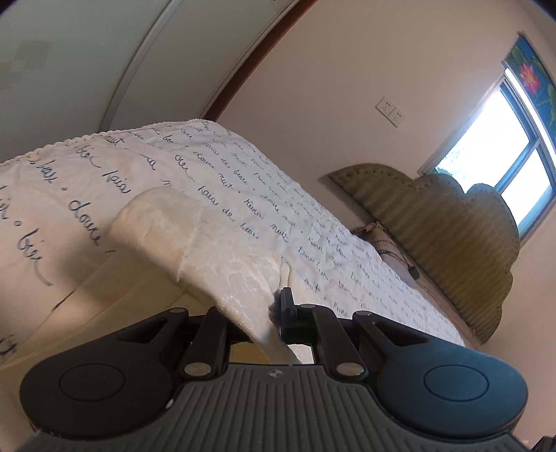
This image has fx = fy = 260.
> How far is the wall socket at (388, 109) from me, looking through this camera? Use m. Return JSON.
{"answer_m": 1.26}
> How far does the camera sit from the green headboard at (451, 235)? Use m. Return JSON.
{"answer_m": 1.41}
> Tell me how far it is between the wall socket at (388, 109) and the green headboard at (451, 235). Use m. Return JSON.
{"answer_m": 0.90}
